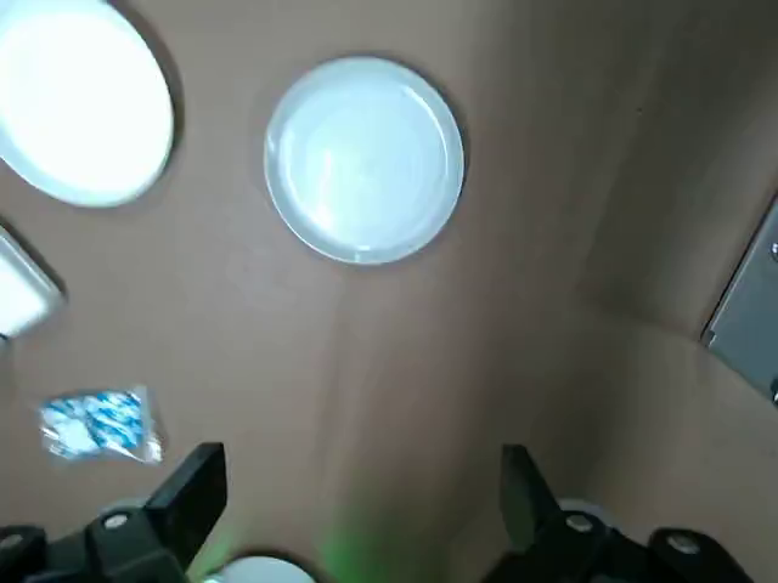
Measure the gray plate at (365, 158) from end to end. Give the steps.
Real size: about 19.0 cm
Opposite edges: (364, 57), (364, 265)
Size in the image = 265 - 57 = 208 px
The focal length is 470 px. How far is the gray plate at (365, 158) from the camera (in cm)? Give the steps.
Distance from the camera = focal length * real size / size in the image = 470 * 19.0 / 208 = 42.9 cm
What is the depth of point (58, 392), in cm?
56.6
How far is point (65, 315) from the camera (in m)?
0.526
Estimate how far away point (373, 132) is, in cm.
44.1
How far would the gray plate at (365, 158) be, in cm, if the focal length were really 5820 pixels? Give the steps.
Distance from the camera = focal length * real size / size in the image = 5820 * 19.0 / 208 = 531.6 cm
